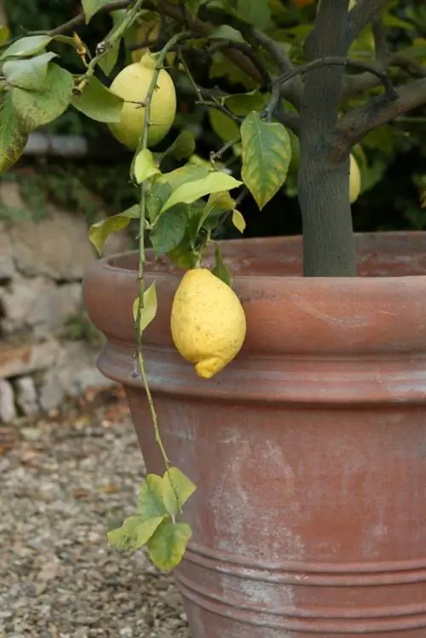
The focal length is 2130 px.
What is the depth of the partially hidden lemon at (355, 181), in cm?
247.4
